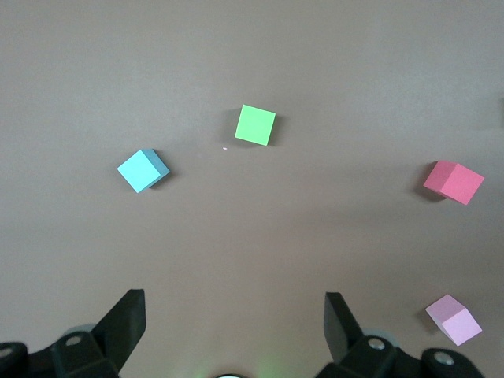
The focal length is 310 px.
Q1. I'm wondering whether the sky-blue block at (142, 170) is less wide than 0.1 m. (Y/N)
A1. Y

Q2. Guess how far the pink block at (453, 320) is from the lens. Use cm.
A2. 61.1 cm

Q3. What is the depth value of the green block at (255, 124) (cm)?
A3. 55.1 cm

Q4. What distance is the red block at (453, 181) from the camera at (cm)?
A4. 56.4 cm

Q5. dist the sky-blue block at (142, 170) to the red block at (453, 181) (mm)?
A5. 576 mm

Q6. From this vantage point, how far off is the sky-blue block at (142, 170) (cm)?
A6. 56.1 cm

